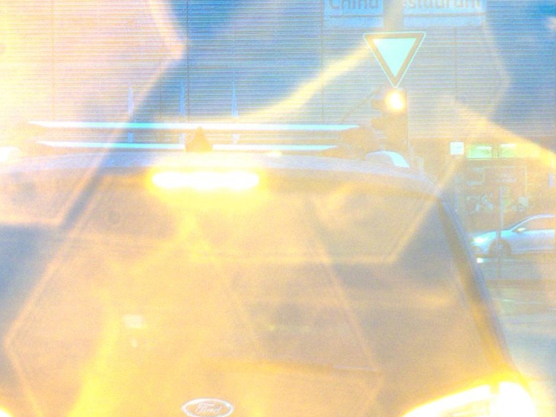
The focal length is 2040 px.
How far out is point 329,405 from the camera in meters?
4.71

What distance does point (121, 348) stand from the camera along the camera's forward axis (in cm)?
474

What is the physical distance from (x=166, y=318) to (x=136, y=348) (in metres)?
0.10

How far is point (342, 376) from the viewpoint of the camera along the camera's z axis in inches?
187

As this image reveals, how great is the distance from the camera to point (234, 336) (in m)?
4.76

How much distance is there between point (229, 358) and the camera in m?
4.71

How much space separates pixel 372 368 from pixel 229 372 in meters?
0.34

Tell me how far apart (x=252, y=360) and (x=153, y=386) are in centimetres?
24

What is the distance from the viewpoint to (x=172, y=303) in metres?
4.76

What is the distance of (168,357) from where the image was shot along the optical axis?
4.72m

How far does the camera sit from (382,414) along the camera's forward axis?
469 cm

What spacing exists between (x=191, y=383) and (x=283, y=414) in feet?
0.73

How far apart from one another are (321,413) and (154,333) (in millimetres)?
428

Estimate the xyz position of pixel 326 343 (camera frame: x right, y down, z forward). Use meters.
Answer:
(0.11, 0.31, 4.73)

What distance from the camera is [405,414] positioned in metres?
4.71

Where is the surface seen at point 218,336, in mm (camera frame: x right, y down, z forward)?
(-138, 297, 4765)

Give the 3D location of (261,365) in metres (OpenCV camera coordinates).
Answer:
(-0.04, 0.36, 4.71)

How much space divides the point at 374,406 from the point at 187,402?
1.43 ft
